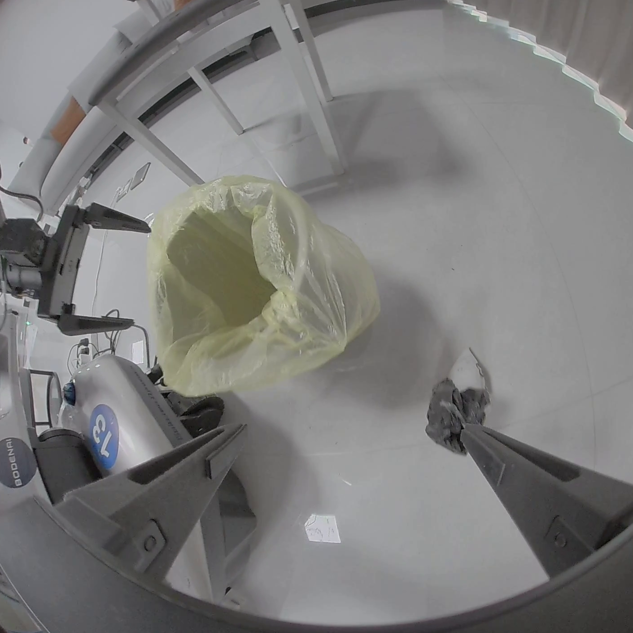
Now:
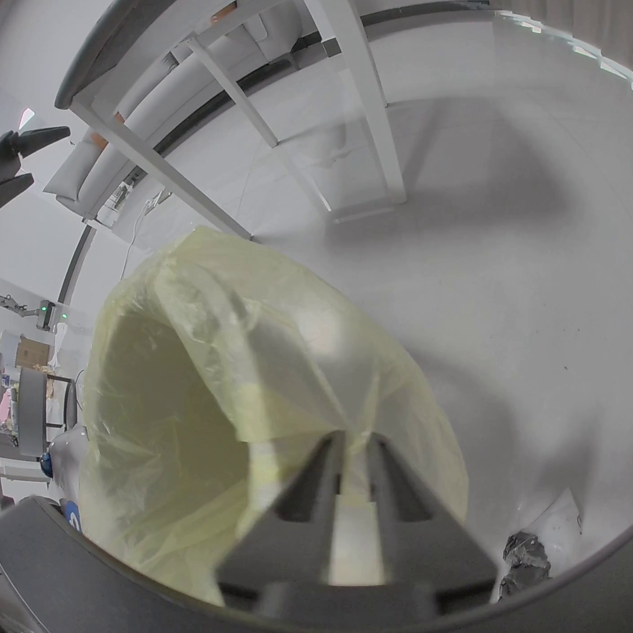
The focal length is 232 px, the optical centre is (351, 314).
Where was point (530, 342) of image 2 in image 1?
[427, 254]
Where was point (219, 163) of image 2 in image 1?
[189, 149]
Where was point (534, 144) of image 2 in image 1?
[443, 125]
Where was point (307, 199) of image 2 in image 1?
[272, 175]
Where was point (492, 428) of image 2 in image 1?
[407, 309]
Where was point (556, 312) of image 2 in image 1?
[446, 235]
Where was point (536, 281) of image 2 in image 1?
[432, 217]
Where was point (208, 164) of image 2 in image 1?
[178, 151]
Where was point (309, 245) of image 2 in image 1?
hidden
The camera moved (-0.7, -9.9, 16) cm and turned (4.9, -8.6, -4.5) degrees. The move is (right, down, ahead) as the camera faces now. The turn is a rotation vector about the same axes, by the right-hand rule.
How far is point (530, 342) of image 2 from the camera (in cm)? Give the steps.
Same point in image 1: (427, 254)
Lens distortion: too large to triangulate
Depth ≈ 24.3 cm
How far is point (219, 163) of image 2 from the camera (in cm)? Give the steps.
Same point in image 1: (189, 149)
Lens distortion: too large to triangulate
Depth ≈ 70.8 cm
